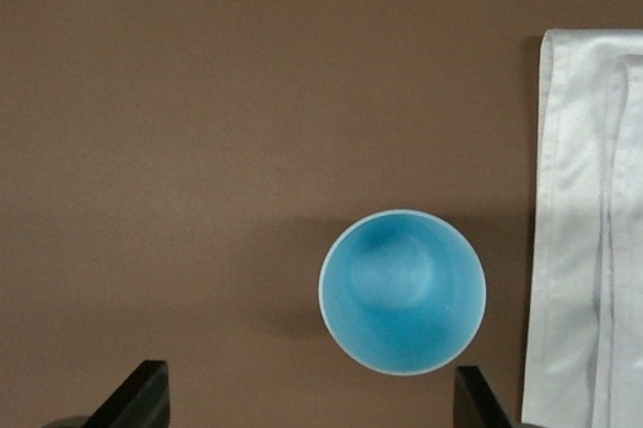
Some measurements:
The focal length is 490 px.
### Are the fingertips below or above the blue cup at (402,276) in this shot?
Below.

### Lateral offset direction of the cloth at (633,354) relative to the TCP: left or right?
Right.

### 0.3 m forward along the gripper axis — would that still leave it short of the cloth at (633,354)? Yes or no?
No.

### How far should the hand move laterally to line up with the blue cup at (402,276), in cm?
Right by 4.7 cm.

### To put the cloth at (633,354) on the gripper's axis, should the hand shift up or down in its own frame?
Down.

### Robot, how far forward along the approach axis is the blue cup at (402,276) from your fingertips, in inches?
~5.5 in.

